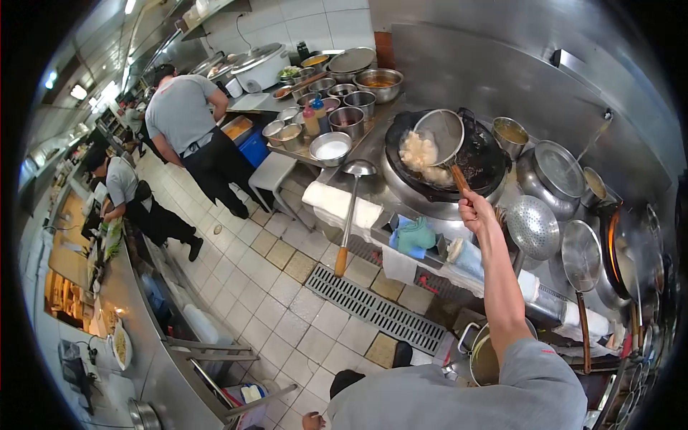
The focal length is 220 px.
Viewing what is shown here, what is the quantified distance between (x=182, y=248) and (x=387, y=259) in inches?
93.41

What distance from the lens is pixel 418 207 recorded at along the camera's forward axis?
0.855 meters

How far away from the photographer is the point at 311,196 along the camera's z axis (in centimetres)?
81.2

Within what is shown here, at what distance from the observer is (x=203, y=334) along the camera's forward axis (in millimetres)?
988

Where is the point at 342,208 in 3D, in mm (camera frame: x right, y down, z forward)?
(-45, -60, 759)

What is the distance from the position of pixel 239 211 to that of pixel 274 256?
61.1 centimetres

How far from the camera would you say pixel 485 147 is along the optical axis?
30.00 inches

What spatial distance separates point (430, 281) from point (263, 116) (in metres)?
1.643

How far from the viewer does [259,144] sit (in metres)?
1.605

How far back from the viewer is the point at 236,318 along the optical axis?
1495 millimetres

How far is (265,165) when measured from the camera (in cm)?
155.1

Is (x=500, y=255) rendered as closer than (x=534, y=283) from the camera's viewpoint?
Yes

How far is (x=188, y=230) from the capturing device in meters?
1.930

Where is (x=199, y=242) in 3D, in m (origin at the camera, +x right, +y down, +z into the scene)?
(-1.647, 0.175, 1.900)

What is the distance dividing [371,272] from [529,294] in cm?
110.3

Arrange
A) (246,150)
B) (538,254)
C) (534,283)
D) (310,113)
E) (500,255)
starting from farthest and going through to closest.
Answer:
(246,150), (310,113), (538,254), (534,283), (500,255)

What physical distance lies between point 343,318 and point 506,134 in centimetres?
145.4

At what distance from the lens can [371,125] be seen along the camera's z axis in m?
1.023

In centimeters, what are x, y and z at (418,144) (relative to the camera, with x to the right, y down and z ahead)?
(23.9, -31.2, 78.2)

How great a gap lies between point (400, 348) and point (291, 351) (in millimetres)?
757

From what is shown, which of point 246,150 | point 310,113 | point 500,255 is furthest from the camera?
point 246,150

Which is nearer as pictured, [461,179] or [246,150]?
[461,179]
